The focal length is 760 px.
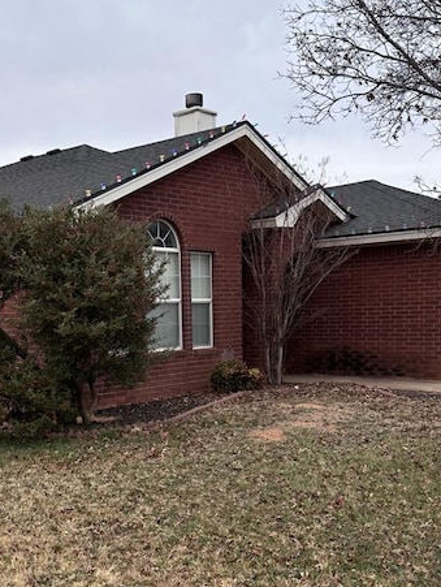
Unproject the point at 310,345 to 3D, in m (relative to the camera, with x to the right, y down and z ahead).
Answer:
(1.77, 1.05, 15.40)

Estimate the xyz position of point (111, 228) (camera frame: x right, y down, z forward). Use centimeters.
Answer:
(-121, -71, 853)

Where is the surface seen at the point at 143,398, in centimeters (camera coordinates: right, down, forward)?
(-115, 157, 1129)

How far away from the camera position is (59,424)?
8806mm

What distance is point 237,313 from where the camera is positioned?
13.3 meters

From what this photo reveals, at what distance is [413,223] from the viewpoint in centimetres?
1391

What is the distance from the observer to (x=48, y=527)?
5257 mm

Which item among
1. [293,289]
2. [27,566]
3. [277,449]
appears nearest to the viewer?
[27,566]

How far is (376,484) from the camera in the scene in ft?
20.9

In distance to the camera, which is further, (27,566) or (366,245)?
(366,245)

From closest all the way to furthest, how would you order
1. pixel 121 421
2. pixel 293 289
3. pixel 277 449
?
pixel 277 449 < pixel 121 421 < pixel 293 289

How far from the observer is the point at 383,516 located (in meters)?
5.53

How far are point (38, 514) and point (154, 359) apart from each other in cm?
369

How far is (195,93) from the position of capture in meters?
15.0

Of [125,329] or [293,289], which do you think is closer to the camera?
[125,329]

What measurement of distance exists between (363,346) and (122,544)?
10389 millimetres

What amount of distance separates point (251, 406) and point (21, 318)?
3751 mm

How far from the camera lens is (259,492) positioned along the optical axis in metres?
6.15

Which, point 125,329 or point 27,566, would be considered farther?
point 125,329

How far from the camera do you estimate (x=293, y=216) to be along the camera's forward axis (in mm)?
13184

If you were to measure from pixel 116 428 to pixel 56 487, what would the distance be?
8.87 ft

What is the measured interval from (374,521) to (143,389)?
6.30m

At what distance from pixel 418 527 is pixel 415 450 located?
8.13 feet
